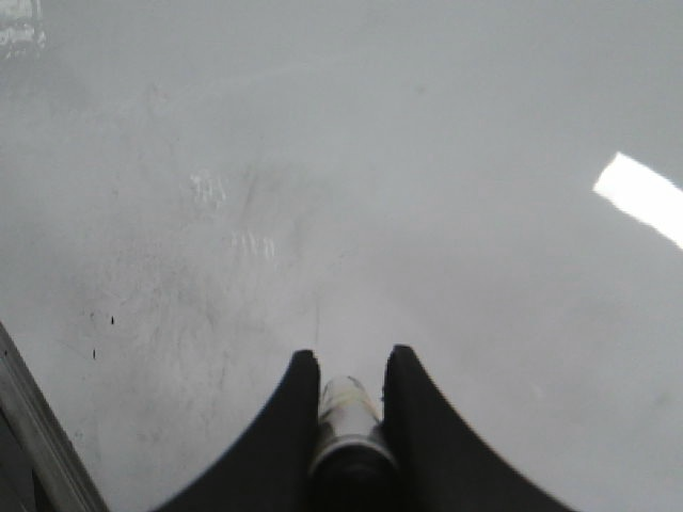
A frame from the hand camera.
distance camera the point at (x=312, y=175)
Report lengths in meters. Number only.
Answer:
0.26
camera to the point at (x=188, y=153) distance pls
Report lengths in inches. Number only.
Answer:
11
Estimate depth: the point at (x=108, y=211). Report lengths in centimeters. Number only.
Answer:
29
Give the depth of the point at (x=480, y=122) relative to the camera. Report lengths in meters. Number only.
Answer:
0.25
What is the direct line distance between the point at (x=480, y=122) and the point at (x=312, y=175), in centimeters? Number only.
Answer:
9
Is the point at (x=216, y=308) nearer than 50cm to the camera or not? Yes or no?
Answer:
yes
